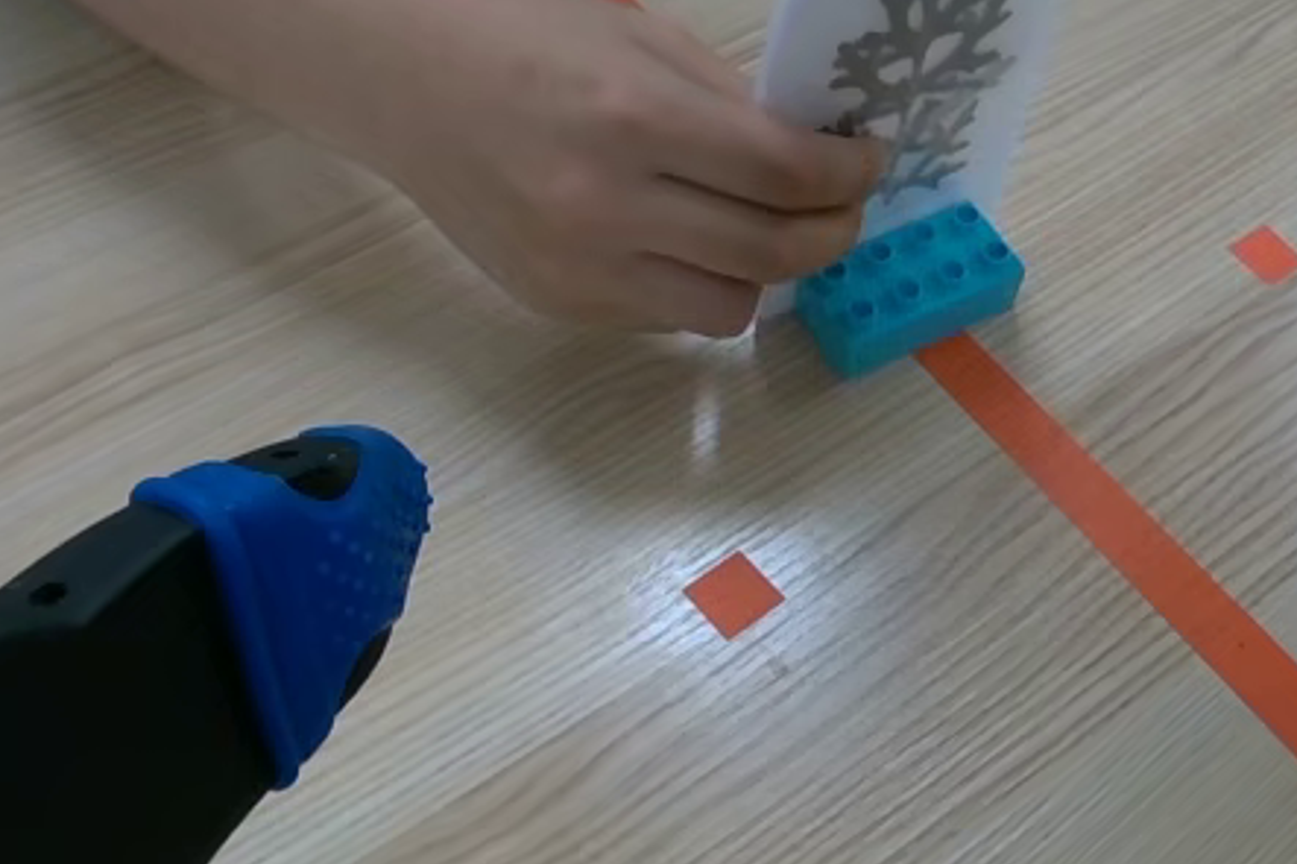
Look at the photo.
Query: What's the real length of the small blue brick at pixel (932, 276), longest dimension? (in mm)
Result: 65 mm
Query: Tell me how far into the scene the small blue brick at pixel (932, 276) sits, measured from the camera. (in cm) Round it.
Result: 35 cm
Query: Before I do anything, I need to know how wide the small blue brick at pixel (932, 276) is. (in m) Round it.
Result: 0.04 m
